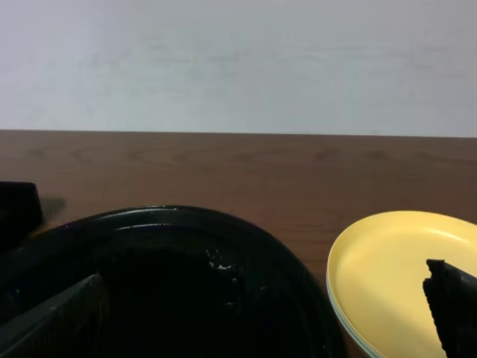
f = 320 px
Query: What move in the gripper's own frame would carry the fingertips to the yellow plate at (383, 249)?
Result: The gripper should go 123 millimetres right, 128 millimetres down and 193 millimetres forward.
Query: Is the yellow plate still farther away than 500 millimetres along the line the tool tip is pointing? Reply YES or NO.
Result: NO
